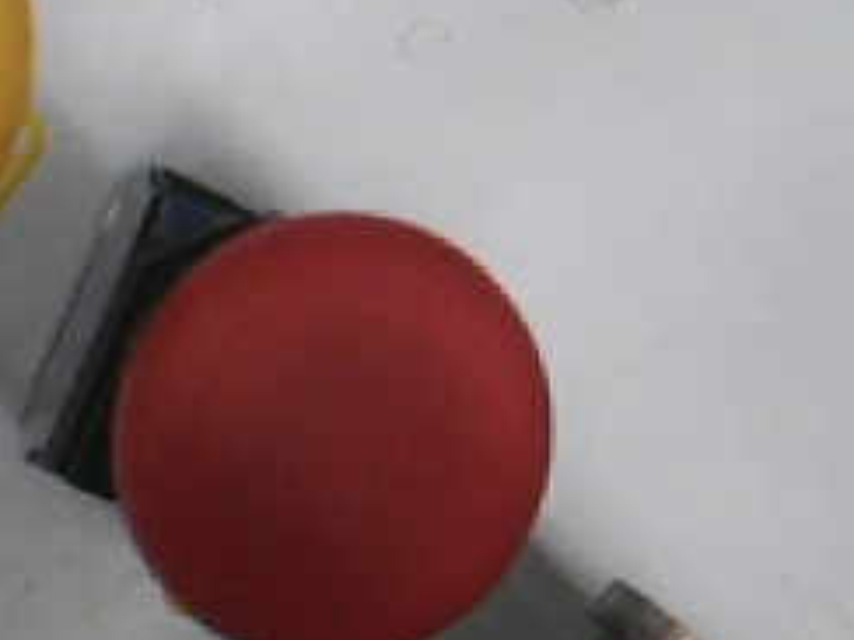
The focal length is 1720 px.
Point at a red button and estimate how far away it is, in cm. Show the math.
Pixel: (334, 393)
Opposite edges: (113, 437), (547, 437)
Size in pixels = 547 - 113 = 434 px
Physical size ≈ 3.8 cm
Distance = focal length · physical size / size in pixels = 1720 · 3.8 / 434 = 15.1 cm
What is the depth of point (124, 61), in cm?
20.8
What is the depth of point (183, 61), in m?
0.210
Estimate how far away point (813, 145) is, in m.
0.238
